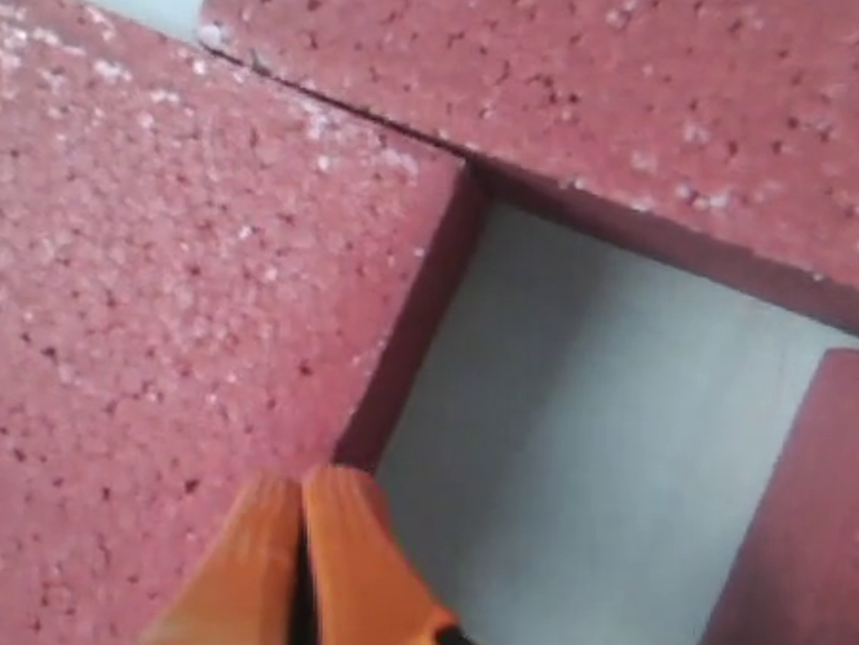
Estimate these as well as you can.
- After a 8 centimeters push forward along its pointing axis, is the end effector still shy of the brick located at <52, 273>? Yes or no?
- No
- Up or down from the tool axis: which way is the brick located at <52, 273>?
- Up
